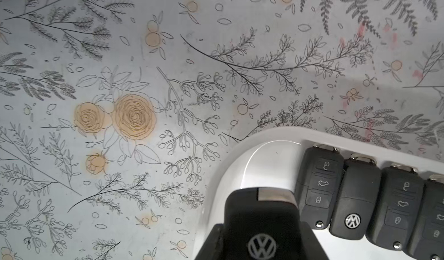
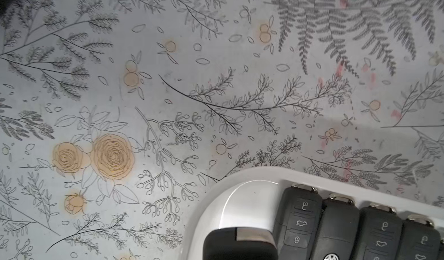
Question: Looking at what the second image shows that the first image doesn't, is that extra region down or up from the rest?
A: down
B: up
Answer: B

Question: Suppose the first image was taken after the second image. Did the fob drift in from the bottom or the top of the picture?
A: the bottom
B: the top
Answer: A

